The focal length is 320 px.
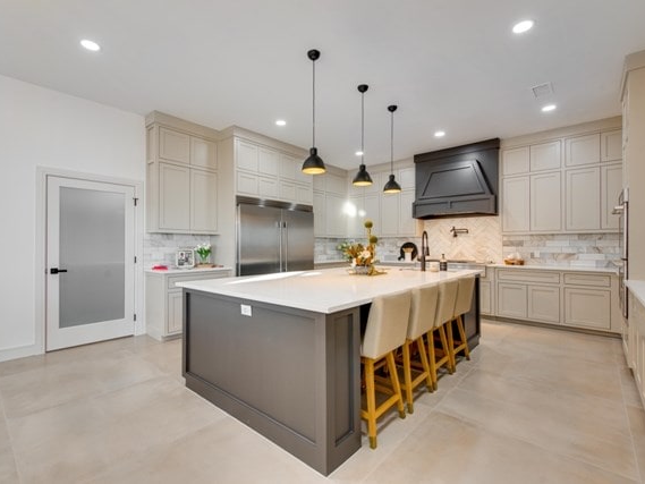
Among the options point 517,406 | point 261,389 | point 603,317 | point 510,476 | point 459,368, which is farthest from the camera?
point 603,317

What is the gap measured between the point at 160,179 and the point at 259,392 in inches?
129

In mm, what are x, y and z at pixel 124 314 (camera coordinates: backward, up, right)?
(-4151, -952, -2608)

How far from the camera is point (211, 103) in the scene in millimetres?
3914

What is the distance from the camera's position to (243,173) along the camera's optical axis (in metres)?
4.75

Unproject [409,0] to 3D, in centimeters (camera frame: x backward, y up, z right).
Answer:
(-229, 170, 61)

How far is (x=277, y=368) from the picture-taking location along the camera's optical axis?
1987 mm

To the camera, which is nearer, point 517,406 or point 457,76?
point 517,406

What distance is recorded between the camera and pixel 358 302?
188 cm

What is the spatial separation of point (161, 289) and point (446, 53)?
405cm

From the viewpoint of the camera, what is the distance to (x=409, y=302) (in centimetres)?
222

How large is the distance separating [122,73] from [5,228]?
6.69 ft

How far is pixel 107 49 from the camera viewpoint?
280cm

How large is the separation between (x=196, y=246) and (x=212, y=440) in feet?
10.8

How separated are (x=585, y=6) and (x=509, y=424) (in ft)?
9.78

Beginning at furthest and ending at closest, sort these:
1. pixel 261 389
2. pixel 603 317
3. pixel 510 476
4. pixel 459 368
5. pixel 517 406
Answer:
pixel 603 317
pixel 459 368
pixel 517 406
pixel 261 389
pixel 510 476

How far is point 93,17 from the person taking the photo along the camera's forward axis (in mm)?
2417

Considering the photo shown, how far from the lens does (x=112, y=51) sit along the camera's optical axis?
2837 mm

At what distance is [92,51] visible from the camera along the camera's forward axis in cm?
285

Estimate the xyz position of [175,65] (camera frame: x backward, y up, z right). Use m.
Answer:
(-3.08, 1.71, -1.43)

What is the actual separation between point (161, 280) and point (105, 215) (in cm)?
107

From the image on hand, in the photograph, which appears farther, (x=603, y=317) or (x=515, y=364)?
(x=603, y=317)

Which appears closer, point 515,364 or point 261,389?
point 261,389
